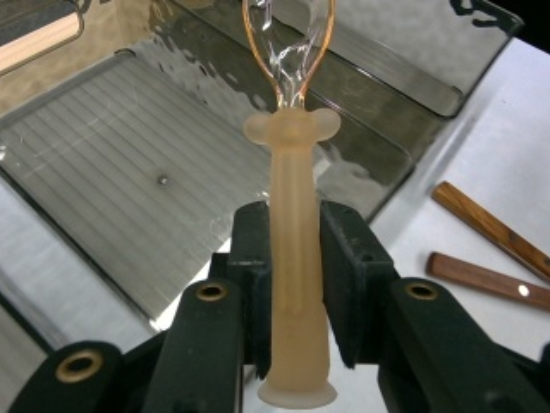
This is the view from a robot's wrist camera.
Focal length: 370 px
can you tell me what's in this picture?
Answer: a dark gripper is holding a utensil by its frosted tan handle above a see-through smoky grey plastic tray, with two wooden handles lying off to the right.
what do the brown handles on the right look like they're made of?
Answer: wood
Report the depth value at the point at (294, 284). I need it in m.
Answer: 0.082 metres
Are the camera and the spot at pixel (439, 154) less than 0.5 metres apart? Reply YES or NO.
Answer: YES
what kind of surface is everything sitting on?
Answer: it's a plain, whitish tabletop.
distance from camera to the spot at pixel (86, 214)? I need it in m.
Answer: 0.242 metres
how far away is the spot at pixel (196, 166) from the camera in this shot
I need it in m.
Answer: 0.273 metres
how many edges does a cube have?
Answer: twelve edges
